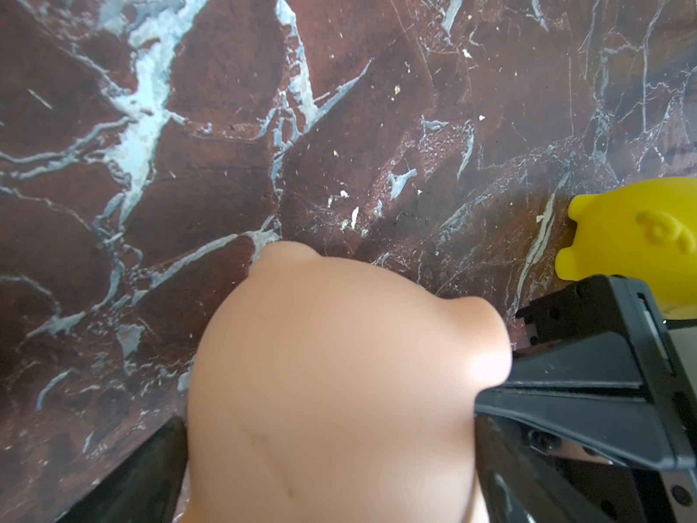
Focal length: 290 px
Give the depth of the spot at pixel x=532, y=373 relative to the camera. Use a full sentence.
The spot at pixel x=532, y=373 lies at roughly 12.2 cm from the camera.
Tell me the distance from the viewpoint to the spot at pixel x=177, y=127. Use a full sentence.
The distance from the camera to the spot at pixel x=177, y=127 comes out to 12.6 cm.
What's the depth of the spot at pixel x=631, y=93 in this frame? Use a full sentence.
Along the camera's viewing axis, the spot at pixel x=631, y=93 is 31.5 cm out.
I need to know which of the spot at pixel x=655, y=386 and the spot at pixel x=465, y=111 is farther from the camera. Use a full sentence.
From the camera's viewpoint, the farther of the spot at pixel x=655, y=386 and the spot at pixel x=465, y=111 is the spot at pixel x=465, y=111.
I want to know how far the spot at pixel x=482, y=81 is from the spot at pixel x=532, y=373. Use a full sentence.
The spot at pixel x=532, y=373 lies at a distance from the spot at pixel x=482, y=81 of about 18.7 cm.
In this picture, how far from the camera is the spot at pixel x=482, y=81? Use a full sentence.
The spot at pixel x=482, y=81 is at a depth of 21.5 cm.
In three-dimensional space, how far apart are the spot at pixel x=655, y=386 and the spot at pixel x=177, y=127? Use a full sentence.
The segment joining the spot at pixel x=655, y=386 and the spot at pixel x=177, y=127 has a length of 22.1 cm.
